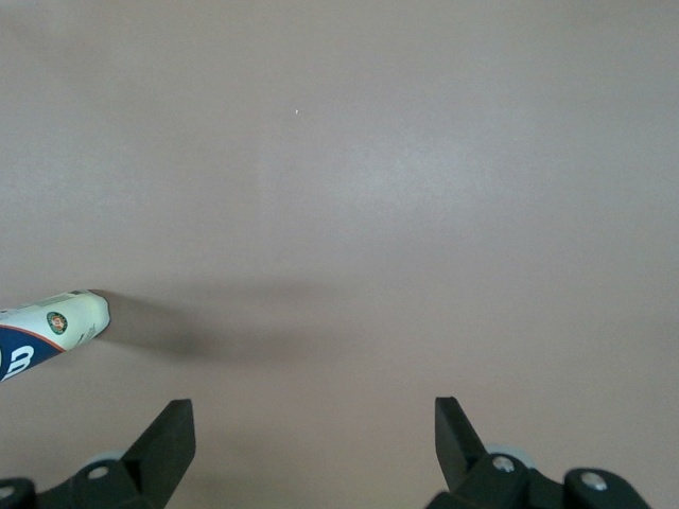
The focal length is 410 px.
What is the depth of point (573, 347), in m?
0.601
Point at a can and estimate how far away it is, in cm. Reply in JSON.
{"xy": [40, 329], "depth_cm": 43.5}
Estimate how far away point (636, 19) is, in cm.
55.9
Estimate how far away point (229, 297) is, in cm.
59.4
